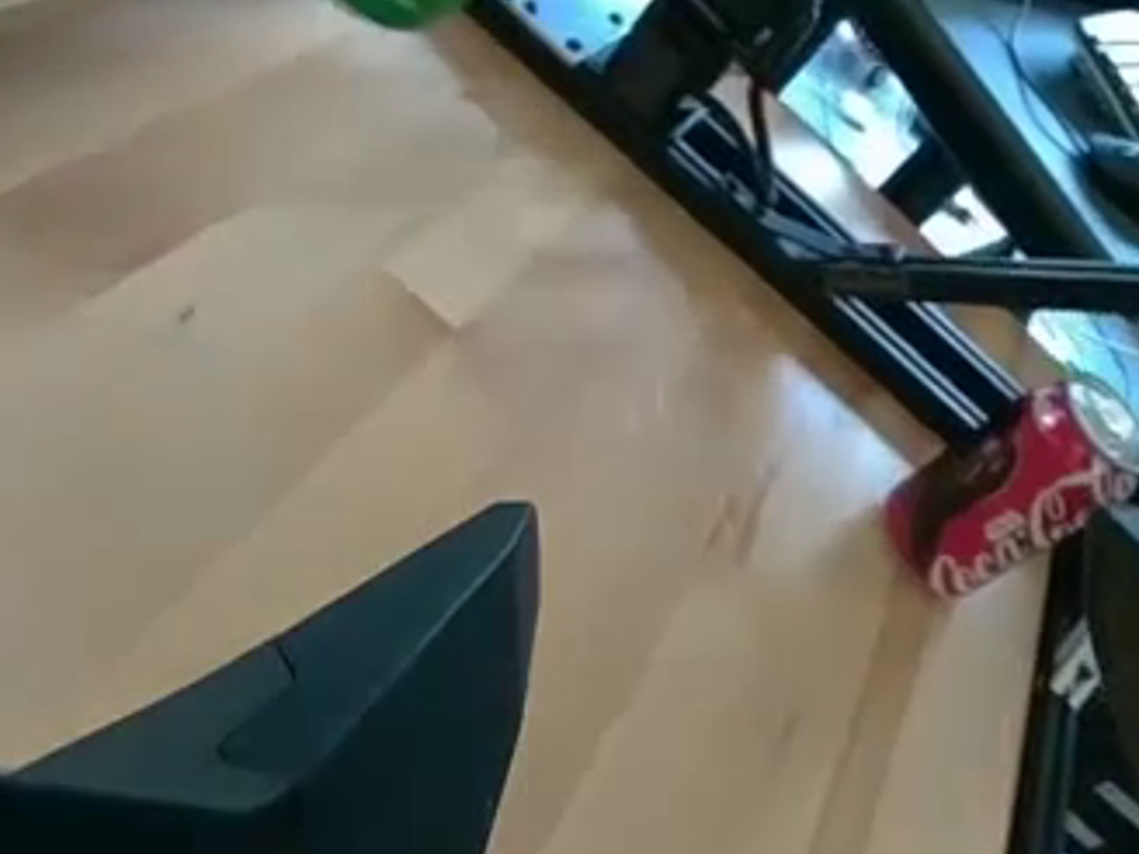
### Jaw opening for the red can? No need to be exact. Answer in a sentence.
In reality, the red can is 6 centimetres wide.

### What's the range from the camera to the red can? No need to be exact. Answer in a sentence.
In camera coordinates, the red can has a depth of 51 centimetres.

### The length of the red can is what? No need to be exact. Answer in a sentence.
The actual length of the red can is close to 13 centimetres.

